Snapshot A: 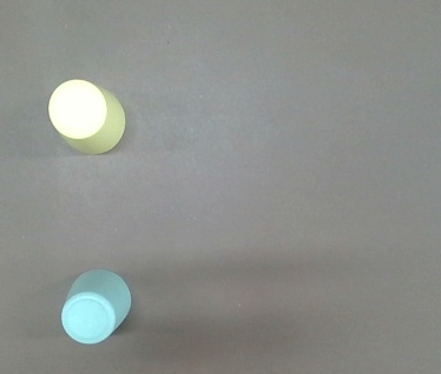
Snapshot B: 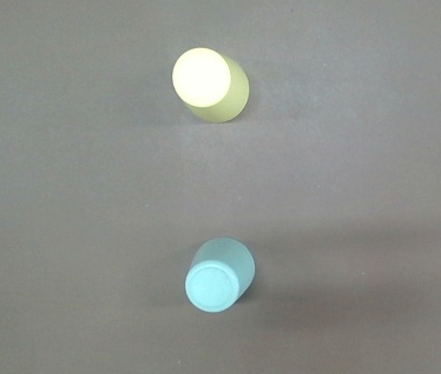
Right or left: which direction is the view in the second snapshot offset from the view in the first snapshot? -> left
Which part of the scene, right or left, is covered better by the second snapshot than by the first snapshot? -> left
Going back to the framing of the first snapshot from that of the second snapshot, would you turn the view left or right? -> right
